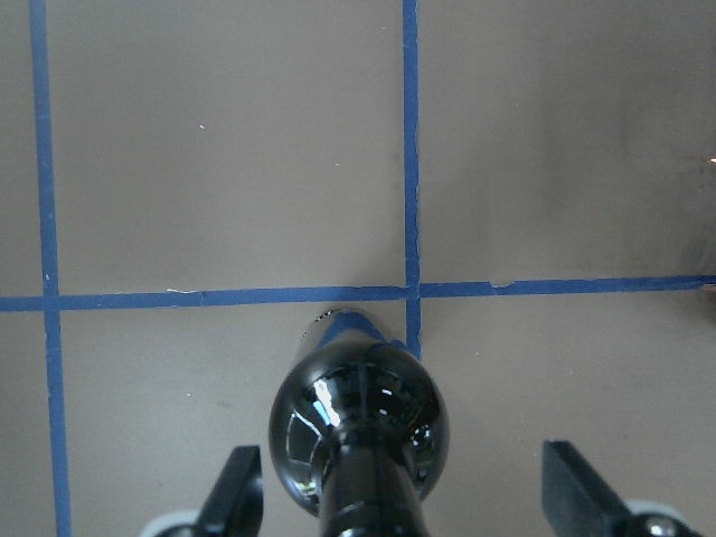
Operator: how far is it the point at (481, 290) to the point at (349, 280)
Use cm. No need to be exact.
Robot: approximately 9 centimetres
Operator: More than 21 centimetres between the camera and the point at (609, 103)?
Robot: yep
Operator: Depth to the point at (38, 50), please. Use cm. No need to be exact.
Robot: approximately 33 centimetres
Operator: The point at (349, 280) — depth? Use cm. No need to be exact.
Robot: approximately 35 centimetres
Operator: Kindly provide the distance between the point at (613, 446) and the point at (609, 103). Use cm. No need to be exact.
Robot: approximately 24 centimetres
